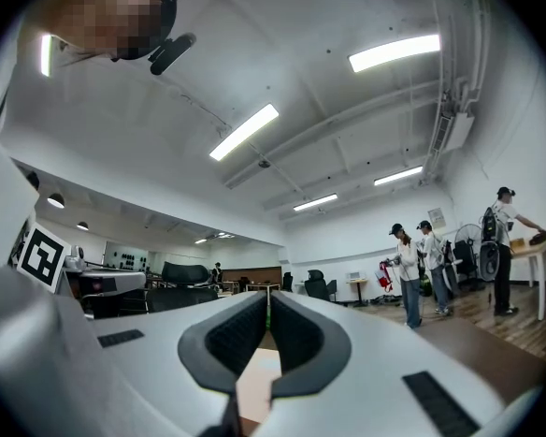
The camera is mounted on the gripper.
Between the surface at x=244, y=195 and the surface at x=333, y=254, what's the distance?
Roughly 11.0ft
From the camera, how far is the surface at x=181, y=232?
Roughly 15.4ft
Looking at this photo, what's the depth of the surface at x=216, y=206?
Roughly 10.7ft
